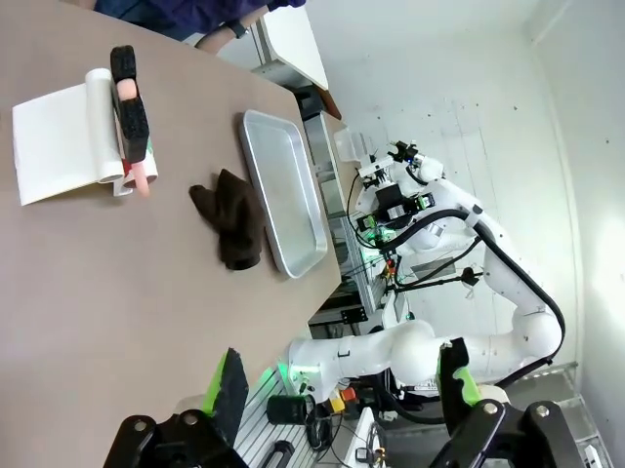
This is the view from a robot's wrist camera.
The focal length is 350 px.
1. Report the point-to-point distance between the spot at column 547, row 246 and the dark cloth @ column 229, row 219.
3.65 metres
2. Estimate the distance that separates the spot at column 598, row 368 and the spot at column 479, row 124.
2.80 metres
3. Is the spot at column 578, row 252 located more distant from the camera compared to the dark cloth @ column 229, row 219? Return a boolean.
true
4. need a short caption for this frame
Robot arm beside a cluttered worktable
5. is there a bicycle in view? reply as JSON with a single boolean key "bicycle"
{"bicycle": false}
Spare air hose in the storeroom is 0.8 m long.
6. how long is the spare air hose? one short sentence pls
The spare air hose is 0.8 m long.
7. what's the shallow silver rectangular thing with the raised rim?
a metal tray
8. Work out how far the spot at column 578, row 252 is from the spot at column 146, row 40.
3.87 metres
